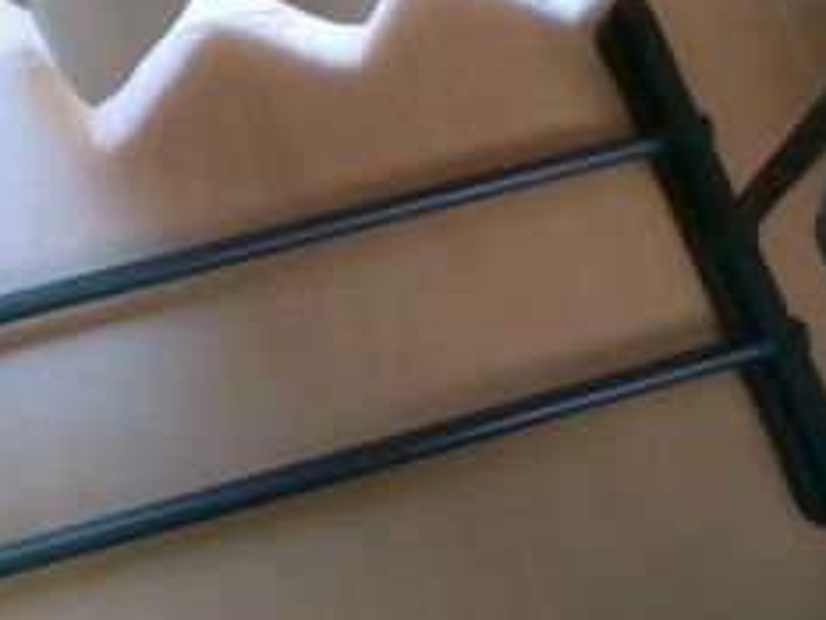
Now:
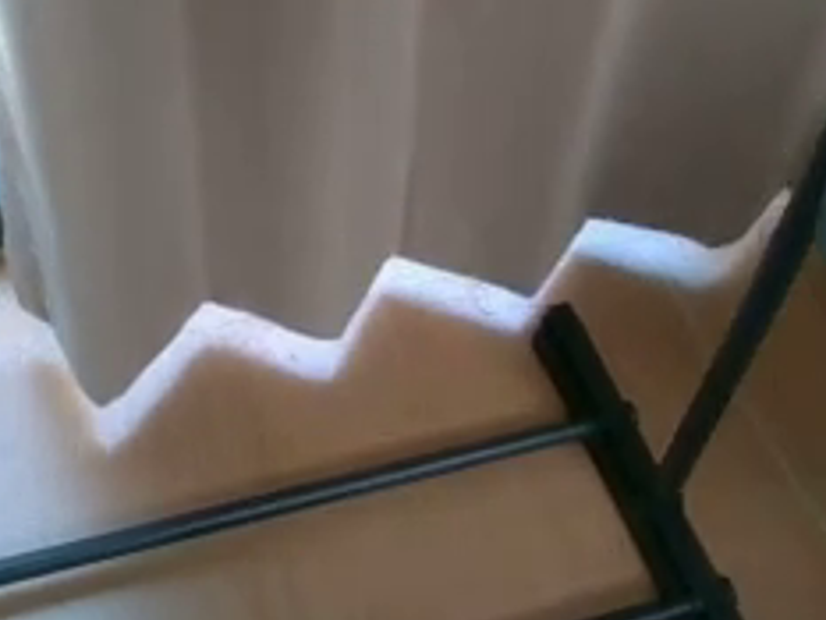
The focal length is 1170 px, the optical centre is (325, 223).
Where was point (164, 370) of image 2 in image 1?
[166, 58]
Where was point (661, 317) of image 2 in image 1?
[749, 7]
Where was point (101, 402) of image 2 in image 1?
[94, 101]
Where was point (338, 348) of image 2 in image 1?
[366, 33]
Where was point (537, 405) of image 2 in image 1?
[599, 114]
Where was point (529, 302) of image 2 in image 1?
out of view
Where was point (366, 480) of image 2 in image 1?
[402, 203]
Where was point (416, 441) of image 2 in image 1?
[459, 156]
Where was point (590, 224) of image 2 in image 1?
out of view
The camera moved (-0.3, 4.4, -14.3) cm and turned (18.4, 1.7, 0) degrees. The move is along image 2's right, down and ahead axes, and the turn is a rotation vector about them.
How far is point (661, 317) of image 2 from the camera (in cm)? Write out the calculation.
Same point in image 1: (749, 7)
Lens distortion: small
Without the rotation = (749, 7) rotated by (-18.4, -1.7, 0) degrees = (707, 386)
Shift in y = 386 - 317 = 69 px
Pixels from centre = 386 - 223 = 163 px
Depth = (focal length * move down - pixels from centre * move ahead) / shift = (1170 * 4.4 - 163 * (-14.3)) / 69 = (5148 - (-2330.9)) / 69 = 7478.9 / 69 = 108.4 cm
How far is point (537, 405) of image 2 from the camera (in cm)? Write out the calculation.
Same point in image 1: (599, 114)
Lens distortion: small
Without the rotation = (599, 114) rotated by (-18.4, -1.7, 0) degrees = (568, 494)
Shift in y = 494 - 405 = 89 px
Pixels from centre = 494 - 223 = 271 px
Depth = (focal length * move down - pixels from centre * move ahead) / shift = (1170 * 4.4 - 271 * (-14.3)) / 89 = (5148 - (-3875.3)) / 89 = 9023.3 / 89 = 101.4 cm
